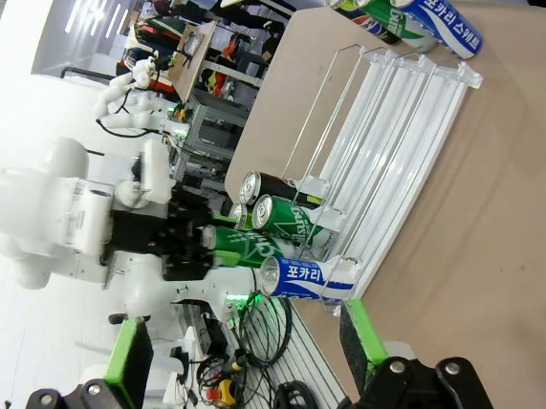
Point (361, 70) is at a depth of 59.7 centimetres.
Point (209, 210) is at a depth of 48.3 centimetres.
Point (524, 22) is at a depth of 31.2 centimetres.
